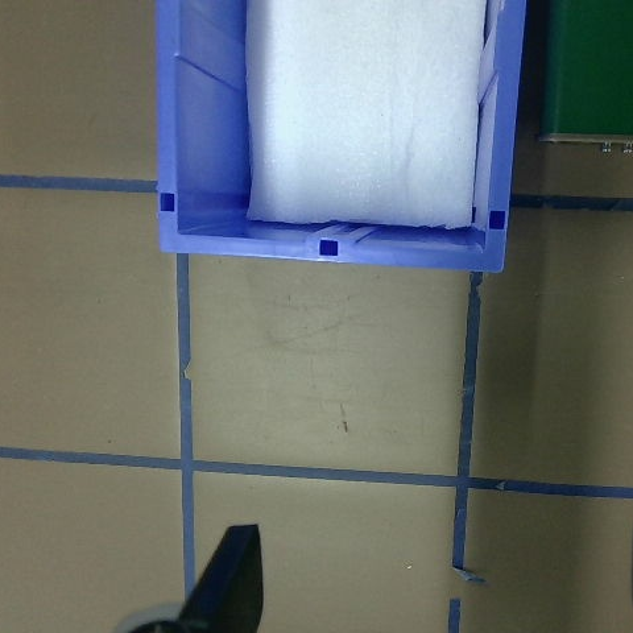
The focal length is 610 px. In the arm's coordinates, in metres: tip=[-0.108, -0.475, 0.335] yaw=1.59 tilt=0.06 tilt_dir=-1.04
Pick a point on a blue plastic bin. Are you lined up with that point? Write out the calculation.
Blue plastic bin: pixel (202, 106)
Spot straight below the gripper: (435, 329)
Error right in the picture ≈ -0.141 m
Error up in the picture ≈ 0.159 m
Picture right, in the arm's axes = (cos(yaw), sin(yaw)) = (cos(1.59), sin(1.59)) = (-0.019, 1.000)
Picture up, in the arm's axes = (-sin(yaw), cos(yaw)) = (-1.000, -0.019)
Move = error right × picture right + error up × picture up = -0.141 × (-0.019, 1.000) + 0.159 × (-1.000, -0.019) = (-0.156, -0.144) m
Target = tip + move = (-0.108, -0.475) + (-0.156, -0.144) = (-0.264, -0.619) m
Length of the move = √((-0.156)² + (-0.144)²) = 0.212 m
Lined up (within 0.02 m)? 0.212 ≥ 0.02, so no
